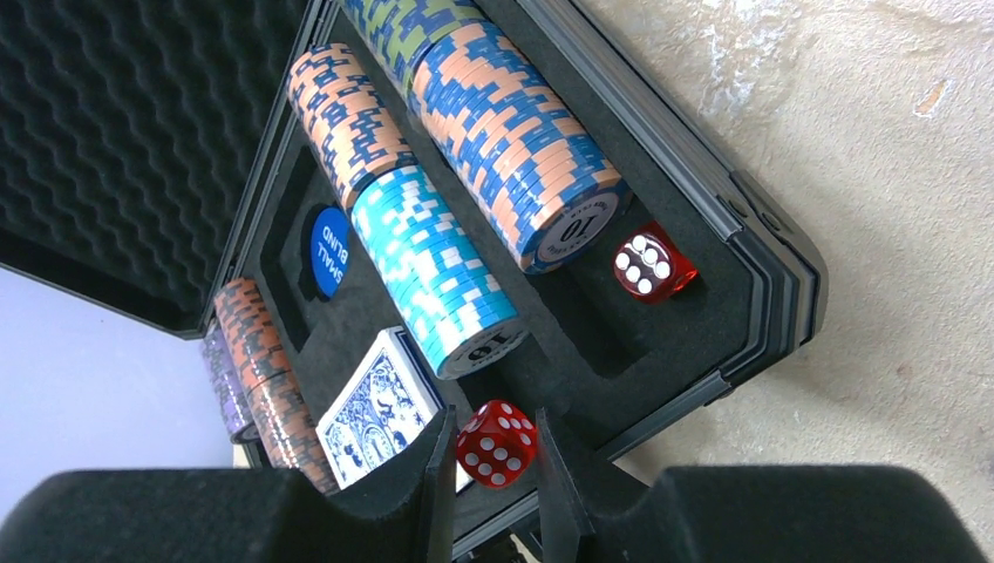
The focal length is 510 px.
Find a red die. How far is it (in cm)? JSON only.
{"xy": [498, 436], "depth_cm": 14.2}
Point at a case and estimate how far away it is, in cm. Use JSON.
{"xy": [167, 208], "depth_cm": 31.7}
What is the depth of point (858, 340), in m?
0.145
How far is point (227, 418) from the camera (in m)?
0.309
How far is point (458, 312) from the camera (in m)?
0.158
